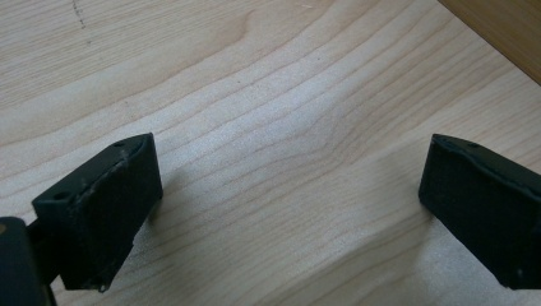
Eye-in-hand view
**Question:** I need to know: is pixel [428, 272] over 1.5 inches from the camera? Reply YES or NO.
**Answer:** YES.

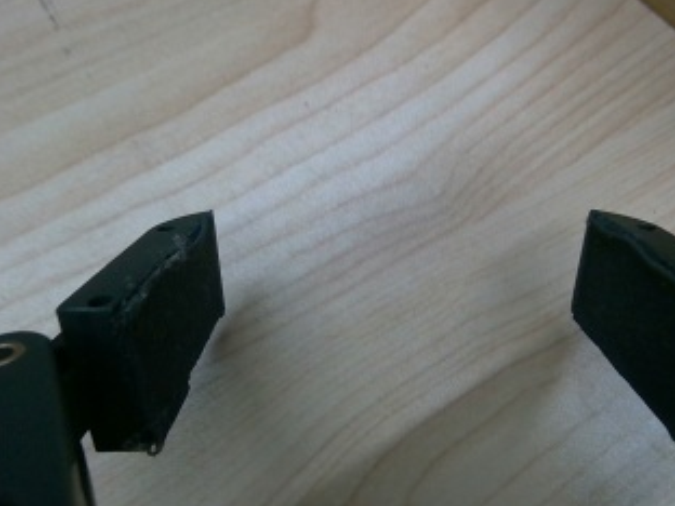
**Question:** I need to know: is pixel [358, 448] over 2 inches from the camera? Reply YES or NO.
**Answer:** YES.

